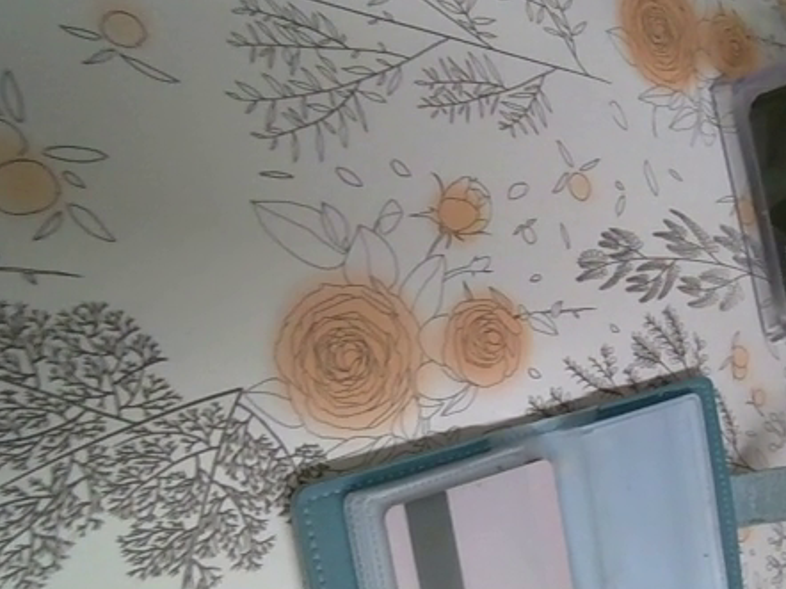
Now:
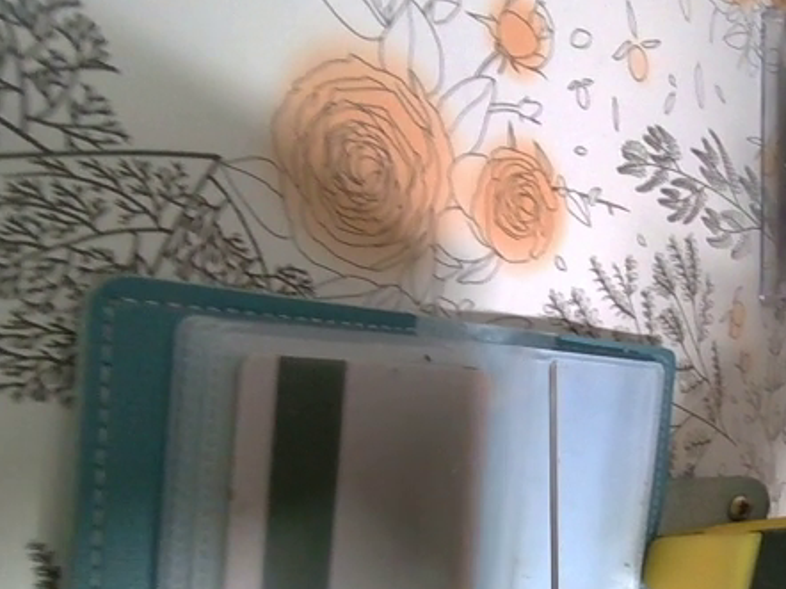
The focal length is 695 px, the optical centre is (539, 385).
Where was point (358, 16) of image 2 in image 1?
[322, 256]
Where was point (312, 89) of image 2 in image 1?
[298, 319]
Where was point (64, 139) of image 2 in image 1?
[143, 412]
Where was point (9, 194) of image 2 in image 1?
[118, 456]
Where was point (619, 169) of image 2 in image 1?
[578, 279]
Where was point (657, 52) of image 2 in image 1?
[597, 169]
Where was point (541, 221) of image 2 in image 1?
[508, 346]
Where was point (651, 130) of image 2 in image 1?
[606, 235]
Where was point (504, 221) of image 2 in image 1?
[474, 357]
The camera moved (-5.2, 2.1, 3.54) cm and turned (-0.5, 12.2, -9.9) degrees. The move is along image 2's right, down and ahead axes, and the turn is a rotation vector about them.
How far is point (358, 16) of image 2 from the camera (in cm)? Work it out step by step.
Match in image 1: (322, 256)
Lens distortion: small
Without the rotation = (322, 256) rotated by (0.5, -12.2, 9.9) degrees = (175, 185)
Shift in x = 175 - 358 = -183 px
Pixels from centre = 175 - 539 = -364 px
Depth = (focal length · move right - pixels from centre · move ahead) / shift = (695 · (-5.2) - (-364) · 3.54) / (-183) = (-3614 - (-1288.56)) / (-183) = -2325.44 / (-183) = 12.7 cm
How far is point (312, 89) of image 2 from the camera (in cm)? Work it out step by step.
Match in image 1: (298, 319)
Lens distortion: small
Without the rotation = (298, 319) rotated by (0.5, -12.2, 9.9) degrees = (134, 247)
Shift in x = 134 - 312 = -178 px
Pixels from centre = 134 - 539 = -405 px
Depth = (focal length · move right - pixels from centre · move ahead) / shift = (695 · (-5.2) - (-405) · 3.54) / (-178) = (-3614 - (-1433.7)) / (-178) = -2180.3 / (-178) = 12.2 cm
